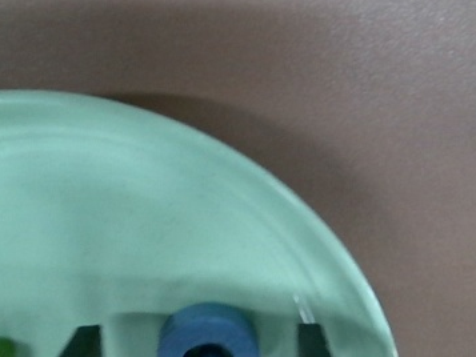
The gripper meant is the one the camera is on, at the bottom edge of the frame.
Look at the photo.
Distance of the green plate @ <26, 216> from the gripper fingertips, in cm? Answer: 6.7
